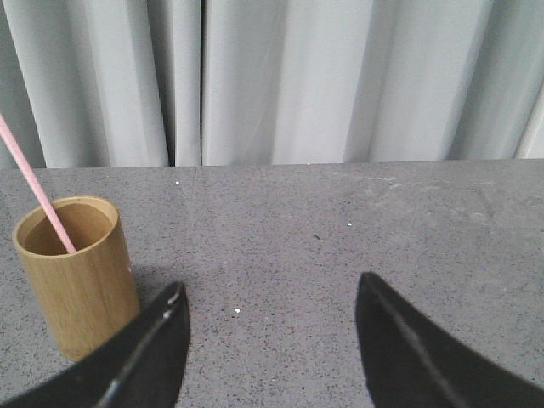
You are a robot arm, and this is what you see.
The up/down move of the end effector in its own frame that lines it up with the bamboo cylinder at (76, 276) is 10 centimeters down.
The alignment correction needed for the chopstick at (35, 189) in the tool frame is 20 centimeters left and 5 centimeters down.
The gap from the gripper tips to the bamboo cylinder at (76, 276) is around 25 centimeters.
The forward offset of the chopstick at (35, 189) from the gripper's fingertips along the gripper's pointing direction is 23 centimeters.
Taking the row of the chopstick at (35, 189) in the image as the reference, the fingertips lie below it.
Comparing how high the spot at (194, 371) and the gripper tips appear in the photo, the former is lower.
